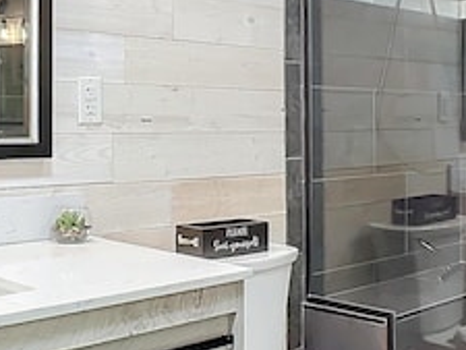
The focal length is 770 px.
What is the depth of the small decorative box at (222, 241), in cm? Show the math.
Opposite edges: (175, 244), (269, 234)
True size ≈ 24.3 cm
Size in the image = sqrt((269 - 175)^2 + (244 - 234)^2) = 95 px
Distance from the camera = focal length * true size / size in the image = 770 * 24.3 / 95 = 197.0 cm
